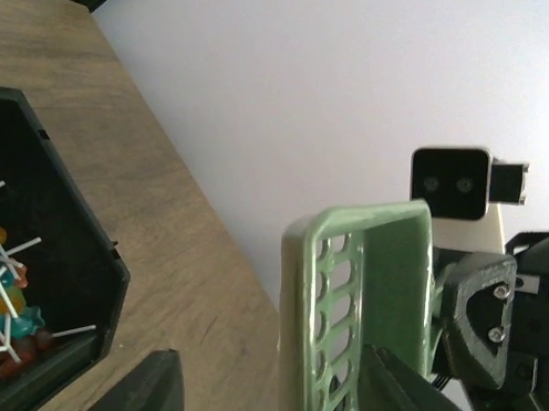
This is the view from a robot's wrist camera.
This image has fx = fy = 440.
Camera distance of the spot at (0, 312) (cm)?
Around 25.5 centimetres

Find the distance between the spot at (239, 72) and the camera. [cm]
Around 66.6 centimetres

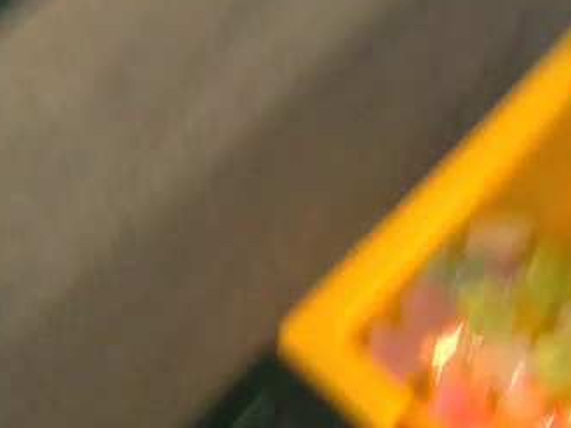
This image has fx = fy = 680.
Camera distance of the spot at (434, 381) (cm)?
Around 22.1 centimetres

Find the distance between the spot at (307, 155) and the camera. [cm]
Around 26.8 centimetres

